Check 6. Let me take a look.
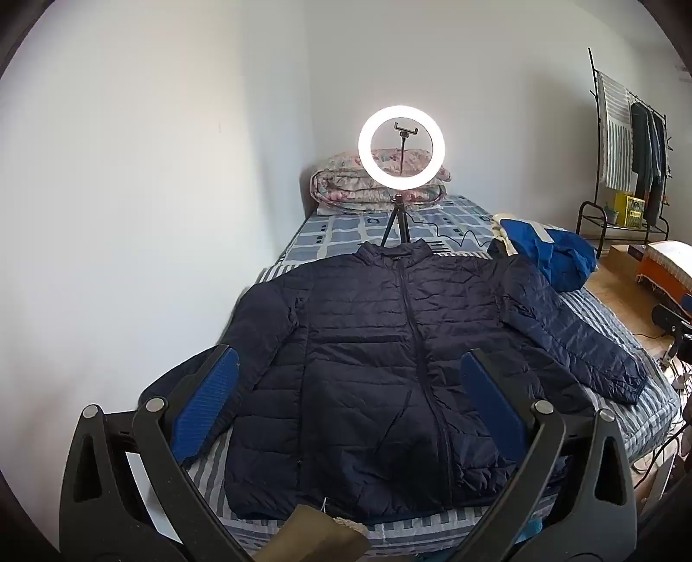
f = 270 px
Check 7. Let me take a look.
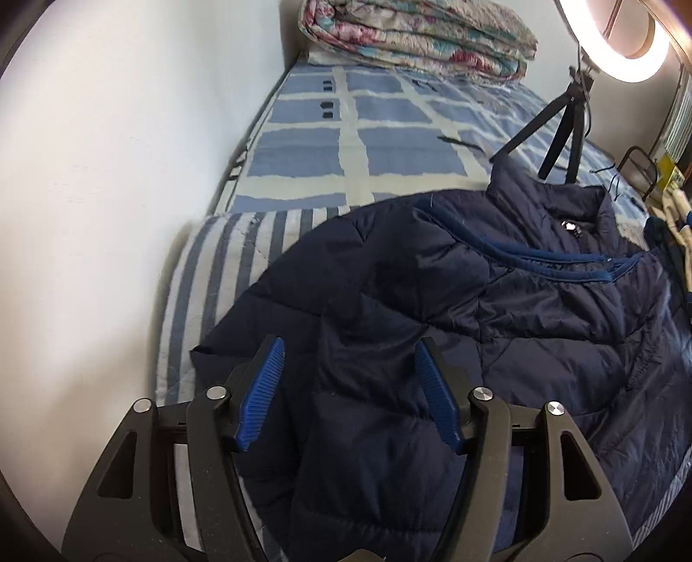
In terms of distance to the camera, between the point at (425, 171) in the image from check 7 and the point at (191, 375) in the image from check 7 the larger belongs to the point at (425, 171) in the image from check 7.
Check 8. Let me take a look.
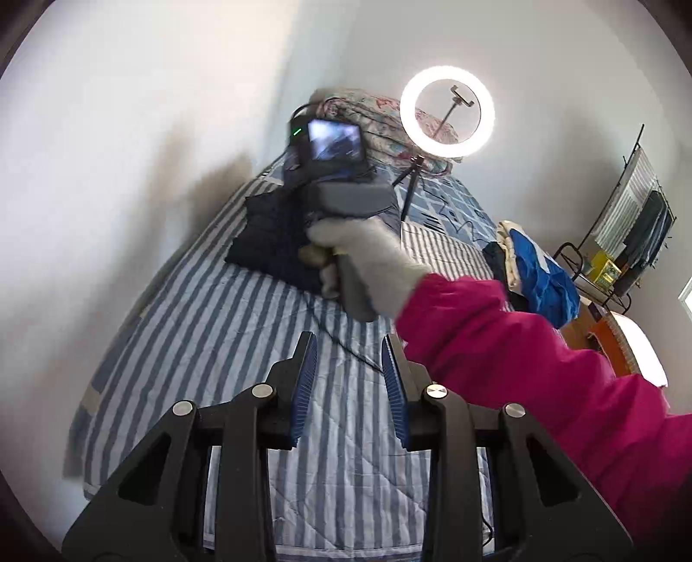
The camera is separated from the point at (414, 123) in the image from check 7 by 14.0 in.
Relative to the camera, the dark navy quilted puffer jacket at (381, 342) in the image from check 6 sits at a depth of 19.3 in.
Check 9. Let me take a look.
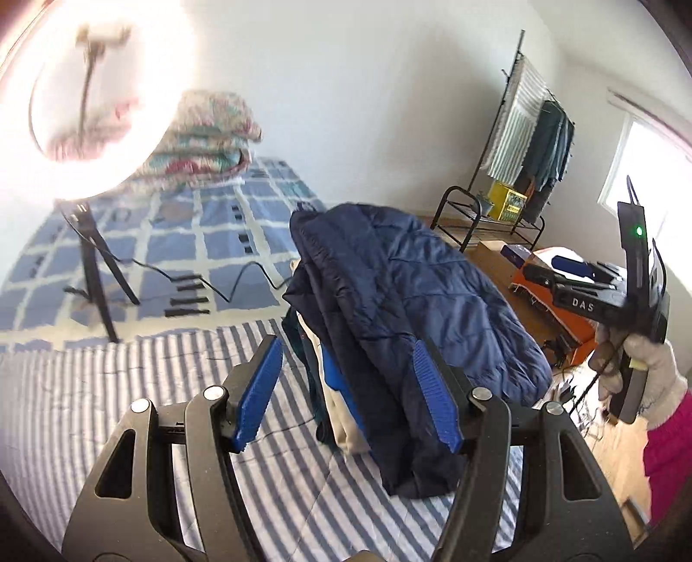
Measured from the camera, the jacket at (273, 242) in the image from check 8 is 17.9 in away.
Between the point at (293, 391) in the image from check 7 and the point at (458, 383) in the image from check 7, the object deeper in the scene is the point at (293, 391) in the image from check 7.
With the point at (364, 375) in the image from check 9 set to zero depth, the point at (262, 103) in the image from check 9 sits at 31.2 in.
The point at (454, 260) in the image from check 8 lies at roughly 28.6 in from the camera.
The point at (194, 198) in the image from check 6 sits 18.3 in from the camera.
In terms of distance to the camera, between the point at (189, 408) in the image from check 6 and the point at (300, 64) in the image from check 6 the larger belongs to the point at (300, 64) in the image from check 6.
